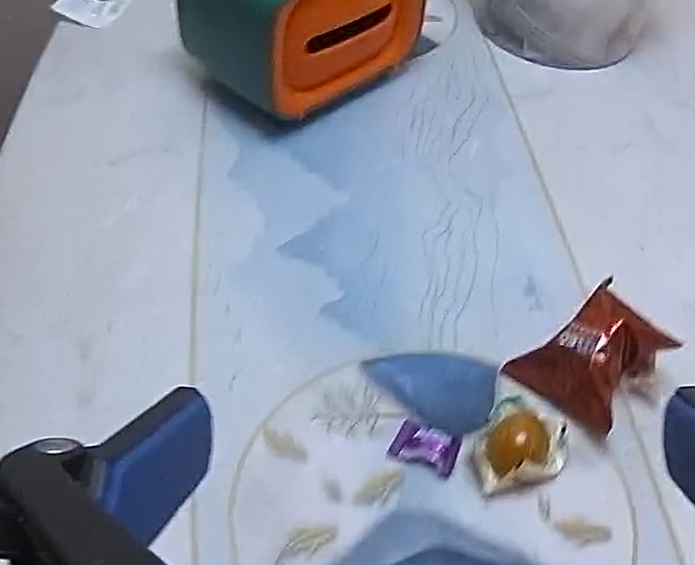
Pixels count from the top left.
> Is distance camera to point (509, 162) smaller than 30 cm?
no
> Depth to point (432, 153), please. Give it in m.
0.705
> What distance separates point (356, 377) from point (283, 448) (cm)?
7.4
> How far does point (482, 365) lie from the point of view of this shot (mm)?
558
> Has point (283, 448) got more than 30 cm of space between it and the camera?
yes
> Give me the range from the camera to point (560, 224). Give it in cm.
65.2
